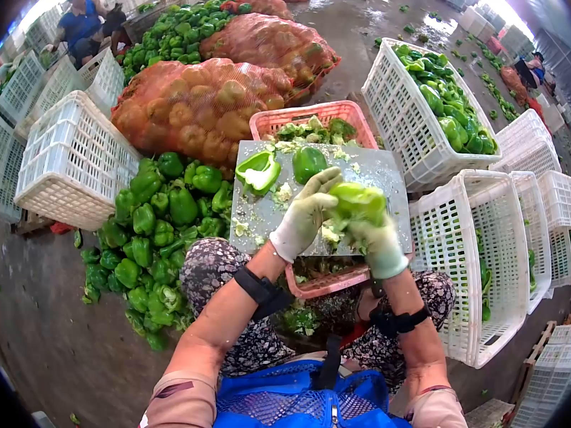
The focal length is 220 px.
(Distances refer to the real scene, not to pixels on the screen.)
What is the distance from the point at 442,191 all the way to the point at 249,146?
52.2 centimetres

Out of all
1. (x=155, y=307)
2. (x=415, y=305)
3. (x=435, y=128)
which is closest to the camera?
(x=415, y=305)

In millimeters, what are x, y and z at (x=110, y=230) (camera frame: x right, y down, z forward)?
(-579, 59, 553)

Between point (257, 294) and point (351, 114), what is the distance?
611 mm

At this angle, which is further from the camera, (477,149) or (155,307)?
(155,307)

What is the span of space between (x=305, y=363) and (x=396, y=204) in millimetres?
444

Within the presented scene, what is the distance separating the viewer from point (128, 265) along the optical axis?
56.1cm

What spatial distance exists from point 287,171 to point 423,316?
437mm

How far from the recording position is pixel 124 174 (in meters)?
0.630

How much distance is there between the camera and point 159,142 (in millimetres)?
660

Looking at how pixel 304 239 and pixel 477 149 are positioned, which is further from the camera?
pixel 477 149

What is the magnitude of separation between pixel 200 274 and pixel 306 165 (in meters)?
0.338

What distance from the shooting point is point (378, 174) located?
1.798ft

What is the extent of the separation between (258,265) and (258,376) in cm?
22.7

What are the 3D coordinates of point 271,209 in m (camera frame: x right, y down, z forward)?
(-0.034, -0.012, 0.516)

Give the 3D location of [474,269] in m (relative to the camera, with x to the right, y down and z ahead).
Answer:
(0.415, 0.128, 0.339)

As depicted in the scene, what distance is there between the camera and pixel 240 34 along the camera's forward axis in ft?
2.510

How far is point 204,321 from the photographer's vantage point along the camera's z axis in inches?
10.93

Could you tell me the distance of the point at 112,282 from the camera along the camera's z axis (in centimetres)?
57.3

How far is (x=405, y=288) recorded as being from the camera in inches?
11.17

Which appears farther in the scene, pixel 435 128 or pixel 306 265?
pixel 306 265

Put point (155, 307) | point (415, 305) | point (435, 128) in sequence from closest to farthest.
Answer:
point (415, 305), point (435, 128), point (155, 307)

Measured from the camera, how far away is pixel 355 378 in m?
0.313
